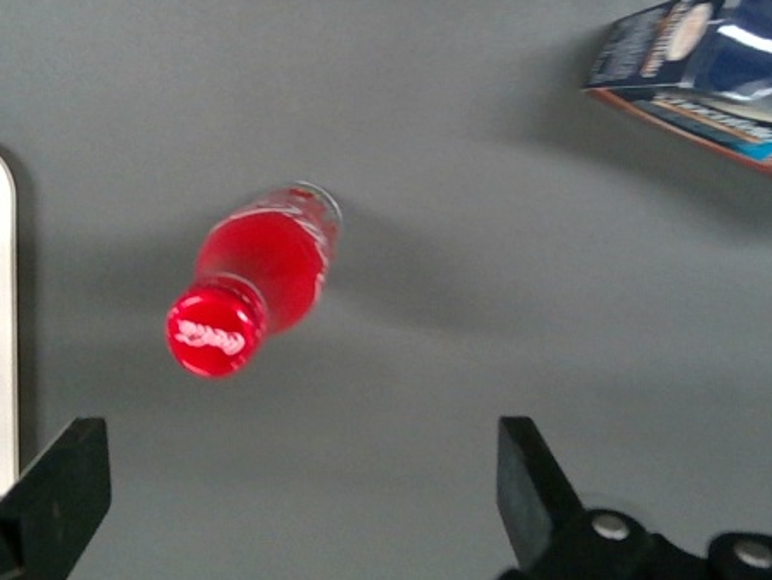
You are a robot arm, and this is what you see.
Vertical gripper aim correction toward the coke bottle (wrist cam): Up
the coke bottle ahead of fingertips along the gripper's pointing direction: 3in
